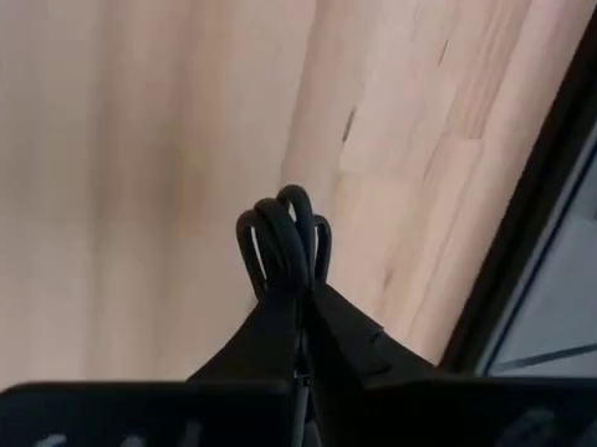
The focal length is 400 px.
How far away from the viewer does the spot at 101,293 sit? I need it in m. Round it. about 0.11 m
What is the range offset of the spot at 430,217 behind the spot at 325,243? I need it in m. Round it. about 0.06 m
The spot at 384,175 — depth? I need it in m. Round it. about 0.15 m
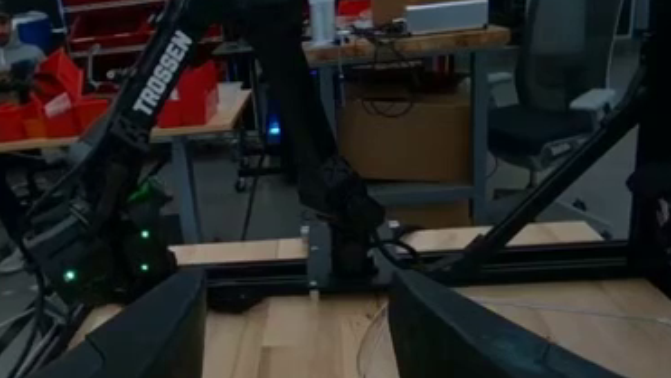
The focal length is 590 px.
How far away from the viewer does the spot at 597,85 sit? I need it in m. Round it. about 2.68 m
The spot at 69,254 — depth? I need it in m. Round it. about 0.54 m
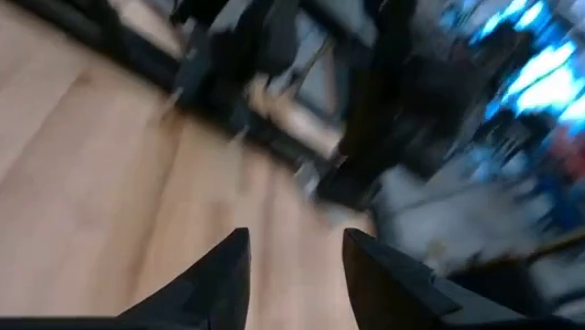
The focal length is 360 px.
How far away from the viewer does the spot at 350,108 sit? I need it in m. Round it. about 0.37 m
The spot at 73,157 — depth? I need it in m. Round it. about 0.34 m
